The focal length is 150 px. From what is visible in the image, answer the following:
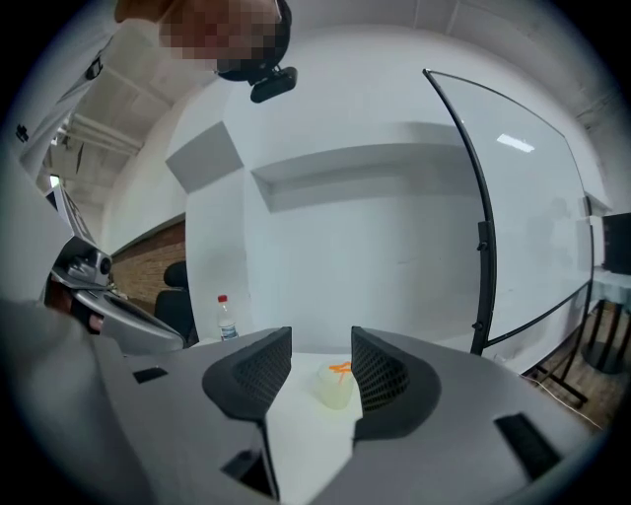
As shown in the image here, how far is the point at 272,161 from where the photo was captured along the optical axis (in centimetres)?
49.8

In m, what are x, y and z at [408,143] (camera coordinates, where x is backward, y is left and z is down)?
(-0.404, -0.321, -0.384)

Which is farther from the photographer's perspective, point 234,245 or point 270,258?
point 270,258

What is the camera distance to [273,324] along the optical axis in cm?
60.4

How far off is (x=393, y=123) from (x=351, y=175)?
264 mm

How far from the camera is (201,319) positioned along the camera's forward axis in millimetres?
558

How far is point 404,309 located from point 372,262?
0.780 ft

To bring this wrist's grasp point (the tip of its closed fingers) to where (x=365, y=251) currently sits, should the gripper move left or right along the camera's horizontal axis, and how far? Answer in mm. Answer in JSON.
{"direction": "right", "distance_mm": 198}

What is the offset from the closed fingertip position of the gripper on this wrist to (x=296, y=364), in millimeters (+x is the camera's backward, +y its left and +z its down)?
(-294, 59, 298)

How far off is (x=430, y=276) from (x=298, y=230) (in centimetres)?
58.7

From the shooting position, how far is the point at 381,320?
0.55m

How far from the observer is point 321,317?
0.61 meters

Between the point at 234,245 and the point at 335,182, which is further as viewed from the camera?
the point at 335,182

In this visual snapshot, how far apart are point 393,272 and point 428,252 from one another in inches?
6.55

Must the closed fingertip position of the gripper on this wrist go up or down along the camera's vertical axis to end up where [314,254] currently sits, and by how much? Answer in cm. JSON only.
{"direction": "up", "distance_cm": 4.3}

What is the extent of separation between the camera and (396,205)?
1.801ft

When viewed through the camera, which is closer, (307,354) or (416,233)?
(307,354)

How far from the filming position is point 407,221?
53.9cm

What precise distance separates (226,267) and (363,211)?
0.58 m

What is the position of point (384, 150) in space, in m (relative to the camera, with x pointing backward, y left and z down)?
(-0.458, -0.246, -0.377)

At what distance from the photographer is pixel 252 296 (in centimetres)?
50.4

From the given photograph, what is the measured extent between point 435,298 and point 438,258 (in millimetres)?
164

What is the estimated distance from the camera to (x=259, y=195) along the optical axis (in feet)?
1.93

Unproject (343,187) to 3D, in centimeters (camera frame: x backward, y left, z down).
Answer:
(-59.7, -11.2, -27.5)

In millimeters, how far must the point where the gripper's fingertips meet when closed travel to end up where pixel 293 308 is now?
574
